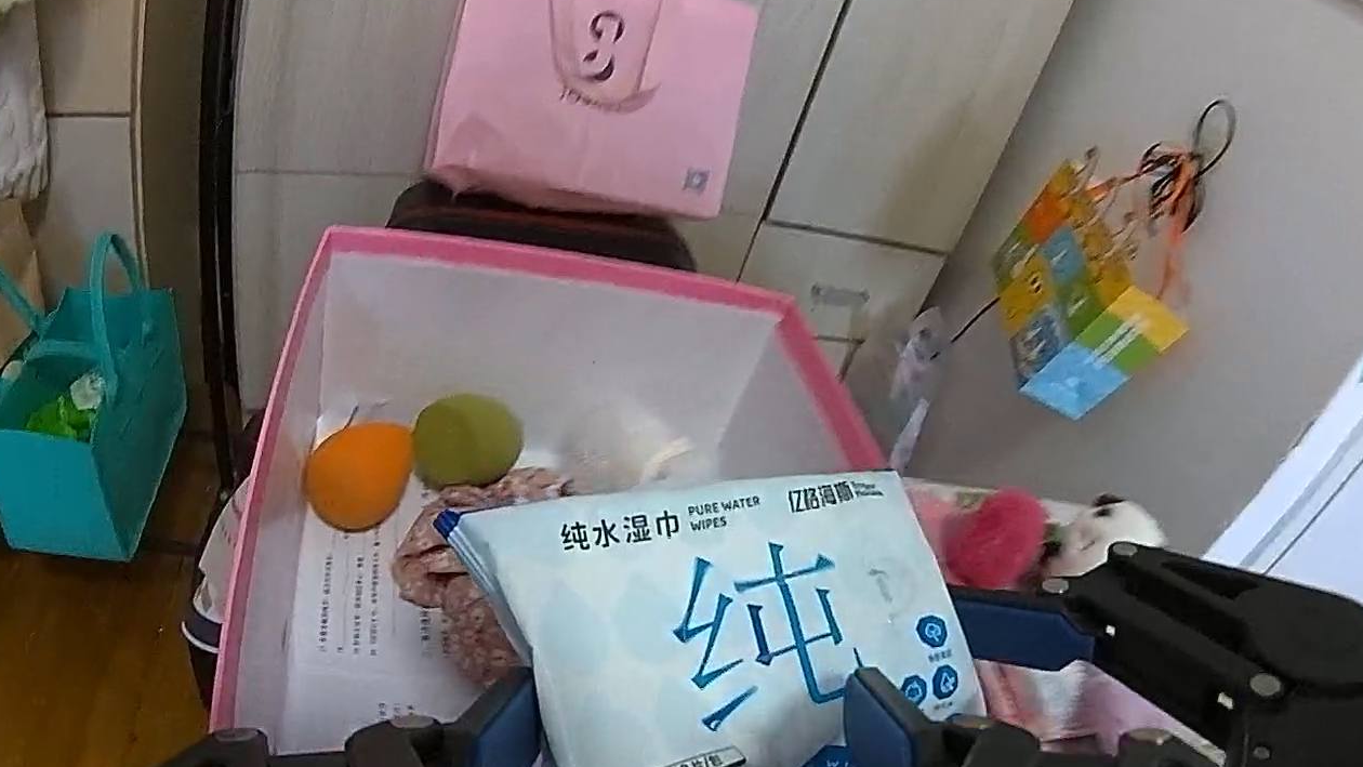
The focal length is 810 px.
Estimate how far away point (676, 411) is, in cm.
37.8
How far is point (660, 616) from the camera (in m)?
0.155
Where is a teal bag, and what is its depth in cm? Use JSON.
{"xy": [85, 413], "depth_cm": 70.8}
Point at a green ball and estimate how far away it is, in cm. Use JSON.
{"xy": [466, 440], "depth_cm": 32.7}
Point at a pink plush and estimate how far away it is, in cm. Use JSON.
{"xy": [1000, 532], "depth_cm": 40.0}
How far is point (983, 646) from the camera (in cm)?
18.2
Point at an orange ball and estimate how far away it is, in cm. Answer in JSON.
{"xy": [358, 476], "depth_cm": 30.0}
